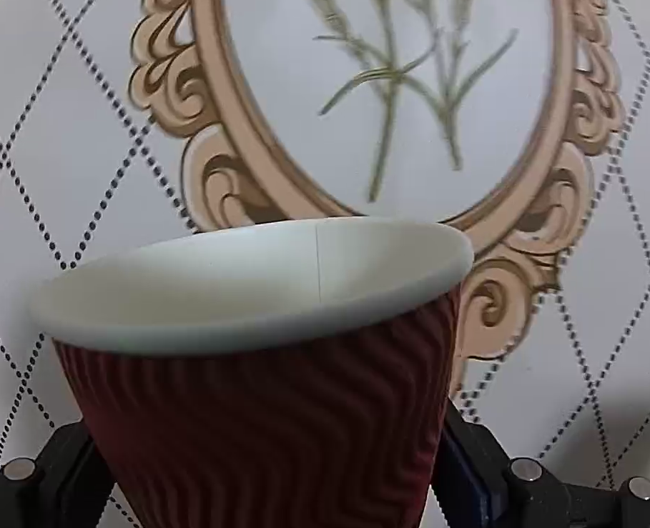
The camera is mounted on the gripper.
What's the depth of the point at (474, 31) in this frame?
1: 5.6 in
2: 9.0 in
1
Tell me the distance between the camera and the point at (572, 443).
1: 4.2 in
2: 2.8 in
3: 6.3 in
3
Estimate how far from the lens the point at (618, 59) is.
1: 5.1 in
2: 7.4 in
1
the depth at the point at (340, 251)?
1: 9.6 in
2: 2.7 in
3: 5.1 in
3
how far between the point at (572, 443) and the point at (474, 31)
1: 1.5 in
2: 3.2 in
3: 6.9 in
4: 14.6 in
3
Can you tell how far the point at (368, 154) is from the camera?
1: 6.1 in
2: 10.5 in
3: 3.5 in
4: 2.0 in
1
